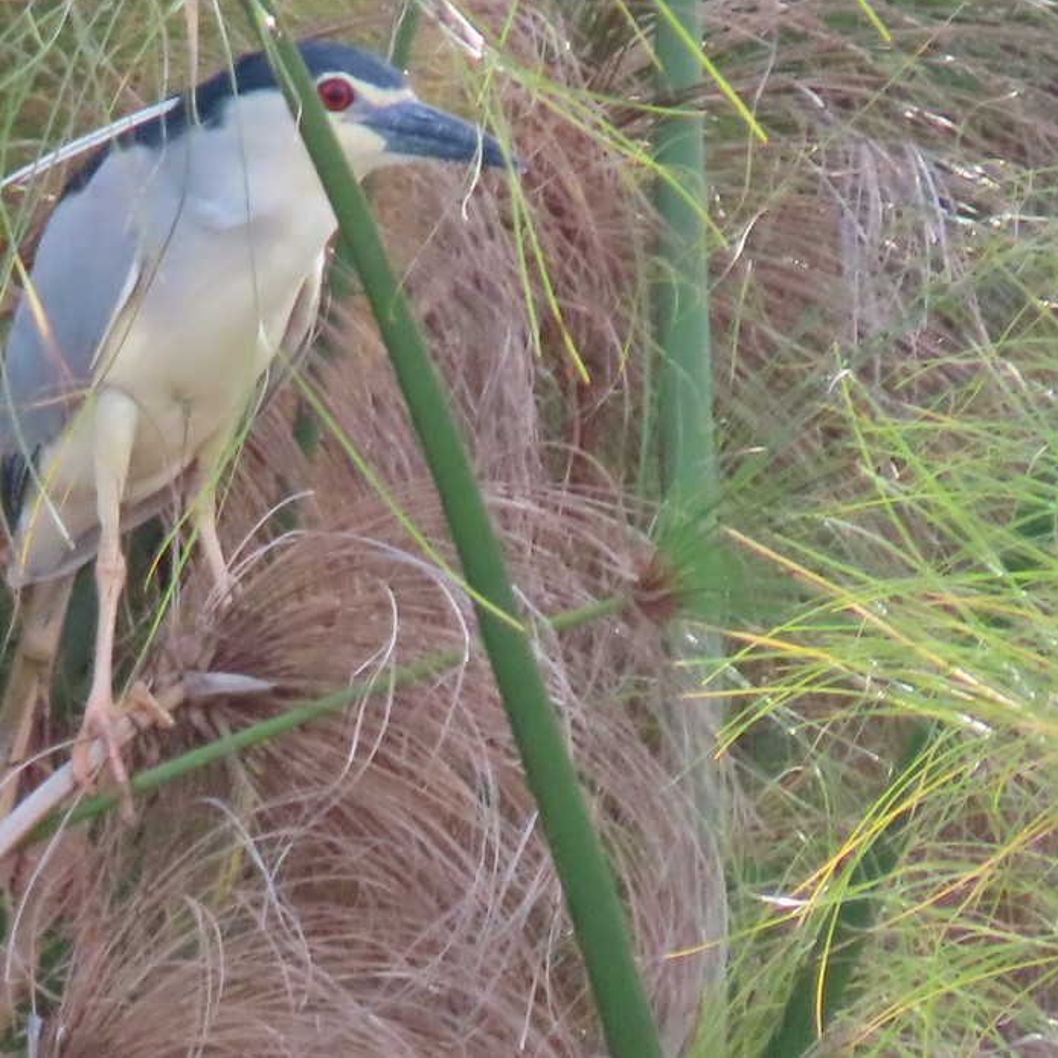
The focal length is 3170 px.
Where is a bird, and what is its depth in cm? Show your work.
Pixel: (179, 319)
Edges: (19, 753), (327, 44)
Size in the image = sqrt((327 - 19)^2 + (753 - 44)^2) = 773 px
True size: about 39.4 cm
Depth = focal length * true size / size in the image = 3170 * 39.4 / 773 = 161.6 cm
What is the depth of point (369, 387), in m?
1.646
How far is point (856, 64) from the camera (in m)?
1.805
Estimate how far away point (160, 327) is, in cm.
161.8
